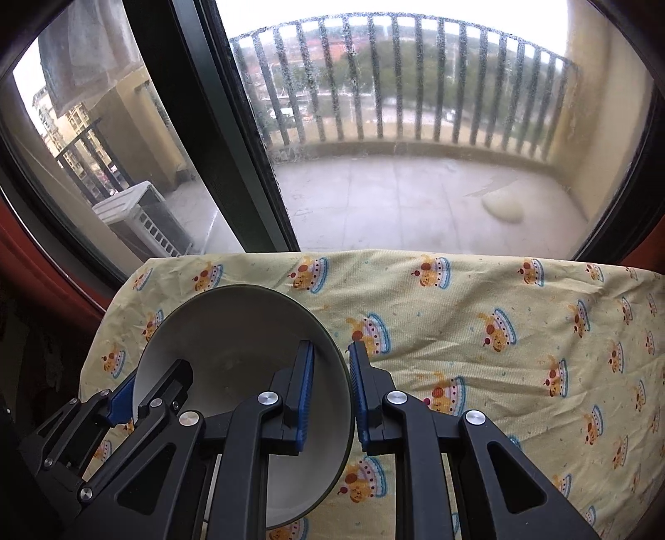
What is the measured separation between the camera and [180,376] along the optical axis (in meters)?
0.12

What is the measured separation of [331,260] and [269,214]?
0.760 ft

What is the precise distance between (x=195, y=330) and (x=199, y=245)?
1.51m

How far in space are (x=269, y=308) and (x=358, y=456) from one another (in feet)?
0.42

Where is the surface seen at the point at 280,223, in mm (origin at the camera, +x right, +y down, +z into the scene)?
(-93, -116, 465)

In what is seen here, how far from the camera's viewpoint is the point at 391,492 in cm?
13.6

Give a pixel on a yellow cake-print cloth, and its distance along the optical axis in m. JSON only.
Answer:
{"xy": [499, 332], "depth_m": 0.184}

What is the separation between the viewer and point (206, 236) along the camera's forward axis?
1453mm

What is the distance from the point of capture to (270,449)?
0.06m

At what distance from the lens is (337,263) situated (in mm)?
243

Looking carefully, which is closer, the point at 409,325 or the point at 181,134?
the point at 409,325

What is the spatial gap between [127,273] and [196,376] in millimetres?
1089

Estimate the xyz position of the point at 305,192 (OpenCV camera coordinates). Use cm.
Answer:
(-4.4, -16.5, 42.9)

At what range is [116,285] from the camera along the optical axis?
80.6cm

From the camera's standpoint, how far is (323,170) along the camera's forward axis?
1.271 feet

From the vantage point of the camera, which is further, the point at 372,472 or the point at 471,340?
the point at 471,340

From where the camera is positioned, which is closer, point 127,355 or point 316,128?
point 127,355

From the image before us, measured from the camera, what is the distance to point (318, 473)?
9.2 cm
